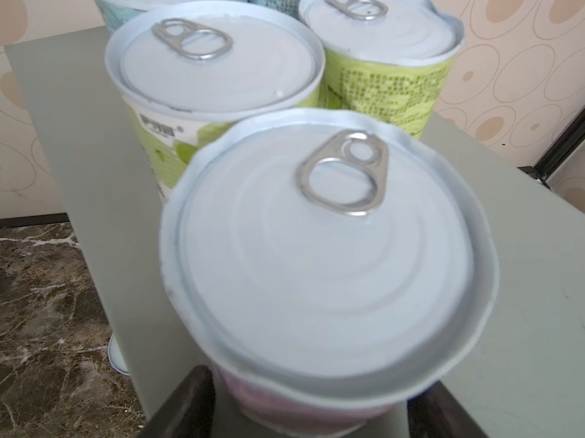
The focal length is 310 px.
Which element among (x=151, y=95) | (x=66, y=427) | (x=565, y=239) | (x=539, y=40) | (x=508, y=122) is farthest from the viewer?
(x=508, y=122)

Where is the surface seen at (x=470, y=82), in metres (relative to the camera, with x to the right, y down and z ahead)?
(0.321, -0.229, 0.524)

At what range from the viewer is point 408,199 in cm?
7.4

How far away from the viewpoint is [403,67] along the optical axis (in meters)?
0.115

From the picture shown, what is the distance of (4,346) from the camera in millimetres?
444

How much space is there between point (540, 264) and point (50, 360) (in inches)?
21.97

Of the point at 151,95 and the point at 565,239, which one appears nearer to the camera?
the point at 151,95

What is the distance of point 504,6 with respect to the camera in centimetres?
43.0

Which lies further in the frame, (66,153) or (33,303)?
(33,303)

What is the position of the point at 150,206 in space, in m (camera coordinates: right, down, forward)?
(-0.066, -0.006, 0.146)

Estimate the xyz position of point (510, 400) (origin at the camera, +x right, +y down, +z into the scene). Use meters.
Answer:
(0.077, 0.060, 0.104)

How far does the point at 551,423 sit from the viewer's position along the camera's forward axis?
0.329 ft

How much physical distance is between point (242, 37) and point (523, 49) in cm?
58.6

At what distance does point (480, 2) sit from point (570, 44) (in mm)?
217

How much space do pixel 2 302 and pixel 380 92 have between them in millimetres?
608

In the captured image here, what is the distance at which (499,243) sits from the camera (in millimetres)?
141

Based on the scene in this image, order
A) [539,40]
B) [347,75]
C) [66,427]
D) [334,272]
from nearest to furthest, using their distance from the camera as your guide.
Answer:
[334,272]
[347,75]
[66,427]
[539,40]

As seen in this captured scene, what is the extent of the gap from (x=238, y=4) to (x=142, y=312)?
0.405 feet

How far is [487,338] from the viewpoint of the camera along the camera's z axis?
4.56 inches

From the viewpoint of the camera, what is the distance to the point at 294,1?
0.521ft

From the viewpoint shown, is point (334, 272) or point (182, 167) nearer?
point (334, 272)

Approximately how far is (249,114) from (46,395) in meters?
0.501

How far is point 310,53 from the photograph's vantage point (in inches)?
4.54
